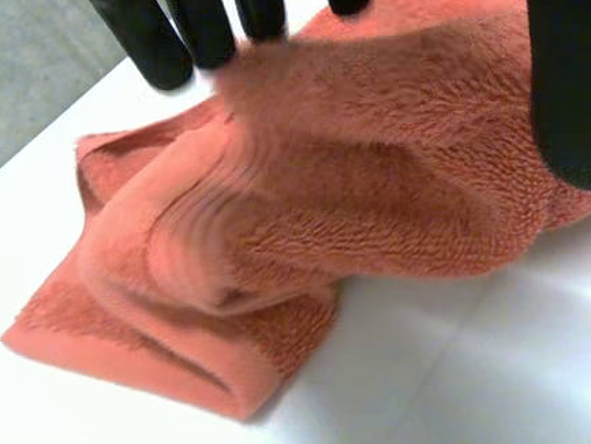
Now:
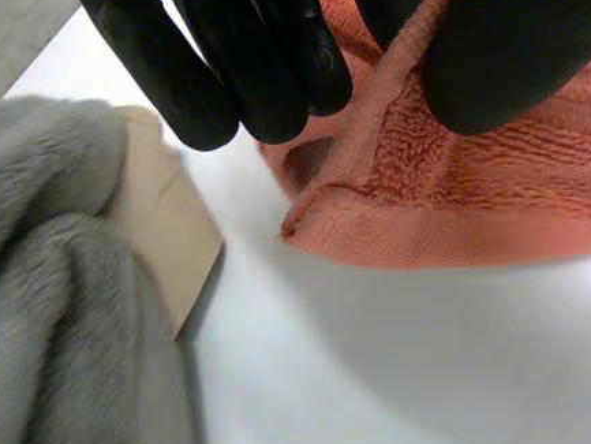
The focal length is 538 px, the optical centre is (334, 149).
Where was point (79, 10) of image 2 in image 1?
out of view
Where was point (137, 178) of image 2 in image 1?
out of view
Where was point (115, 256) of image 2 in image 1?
out of view
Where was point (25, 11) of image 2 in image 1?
out of view
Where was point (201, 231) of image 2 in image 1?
out of view
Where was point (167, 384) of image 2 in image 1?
out of view
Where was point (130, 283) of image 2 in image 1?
out of view
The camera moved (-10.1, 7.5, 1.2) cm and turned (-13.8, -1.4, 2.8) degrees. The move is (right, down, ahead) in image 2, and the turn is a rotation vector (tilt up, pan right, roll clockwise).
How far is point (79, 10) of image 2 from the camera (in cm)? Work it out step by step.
Same point in image 1: out of view, so can't triangulate
Depth by eye ≈ 52.8 cm
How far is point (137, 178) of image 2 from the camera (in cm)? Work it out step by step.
Same point in image 1: out of view, so can't triangulate
Depth by eye ≈ 21.8 cm
